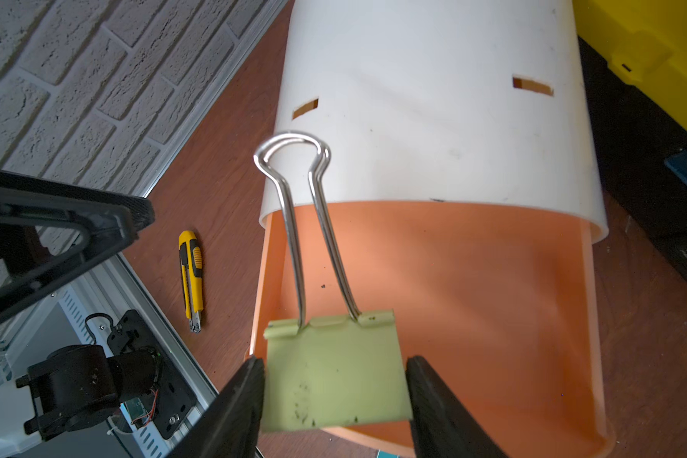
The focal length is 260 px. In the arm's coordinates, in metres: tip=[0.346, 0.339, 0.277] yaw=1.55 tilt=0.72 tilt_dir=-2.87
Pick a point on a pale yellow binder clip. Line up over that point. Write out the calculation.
Pale yellow binder clip: at (333, 374)
Going straight down, the gripper lands at: (338, 374)
Offset right in the image ≈ 0.001 m
Offset up in the image ≈ 0.003 m
Image right, in the arm's axes = (cos(yaw), sin(yaw)) = (cos(1.55), sin(1.55)) = (0.021, 1.000)
Image up, in the arm's axes = (-sin(yaw), cos(yaw)) = (-1.000, 0.021)
Move = offset right × image right + offset up × image up = 0.001 × (0.021, 1.000) + 0.003 × (-1.000, 0.021) = (-0.003, 0.001) m
Target = tip + move = (0.346, 0.339) + (-0.003, 0.001) = (0.343, 0.340) m
Length of the move = √((-0.003)² + 0.001²) = 0.003 m
Lined up to begin with (within 0.02 m)? 0.003 < 0.02, so yes
